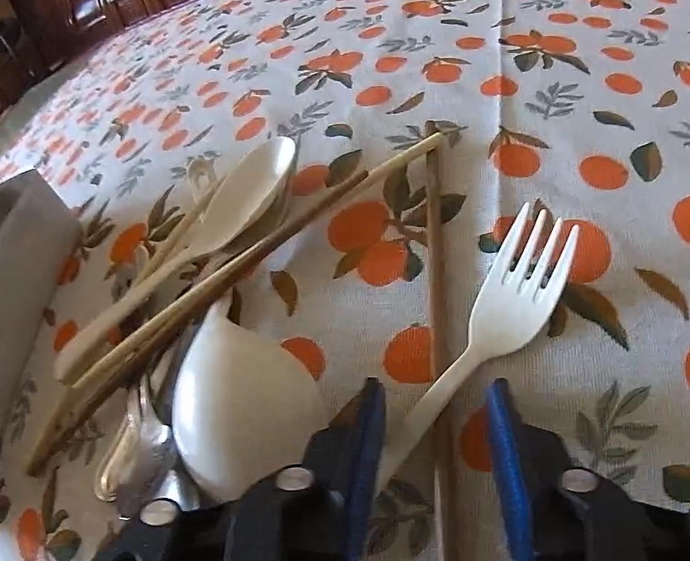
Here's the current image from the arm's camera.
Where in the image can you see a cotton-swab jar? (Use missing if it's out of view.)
missing

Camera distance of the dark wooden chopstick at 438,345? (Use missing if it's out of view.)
Approximately 14.1 cm.

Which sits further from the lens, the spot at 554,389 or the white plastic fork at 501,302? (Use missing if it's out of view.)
The white plastic fork at 501,302.

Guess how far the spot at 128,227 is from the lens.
Approximately 24.6 cm.

